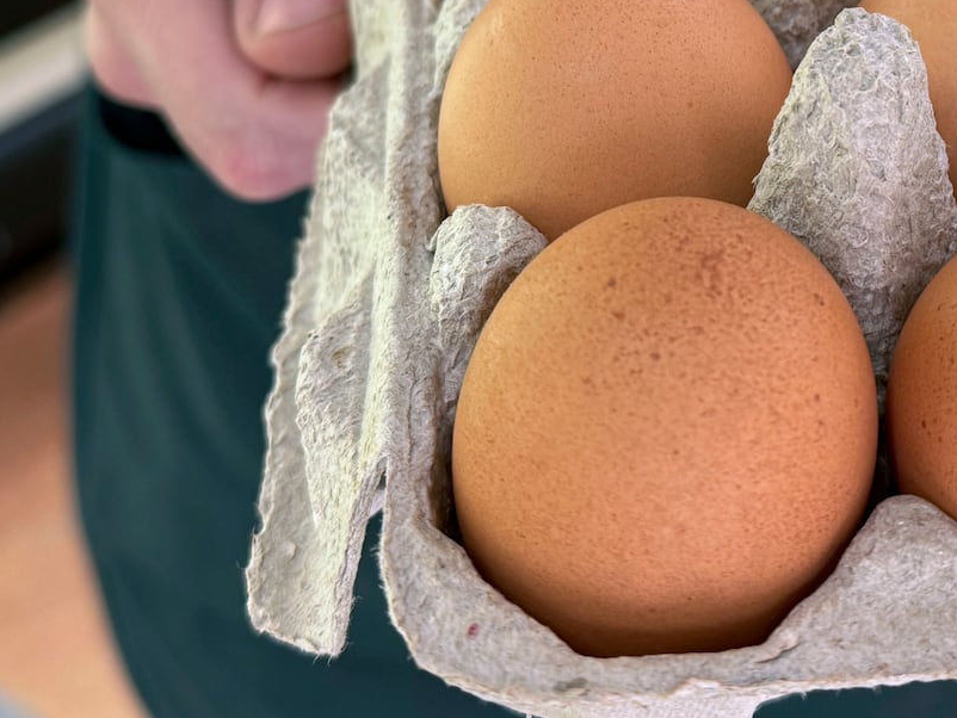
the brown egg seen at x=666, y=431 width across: 4.2 centimetres
